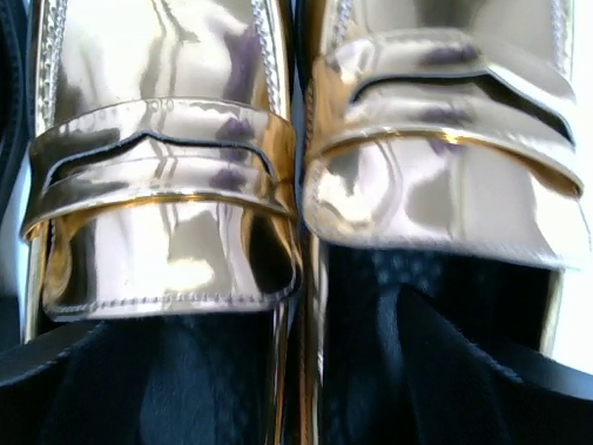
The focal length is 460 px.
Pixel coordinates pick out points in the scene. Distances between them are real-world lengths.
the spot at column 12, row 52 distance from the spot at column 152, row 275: 4.9 inches
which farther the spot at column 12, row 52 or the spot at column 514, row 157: The spot at column 12, row 52
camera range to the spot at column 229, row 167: 4.5 inches
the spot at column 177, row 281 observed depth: 4.1 inches
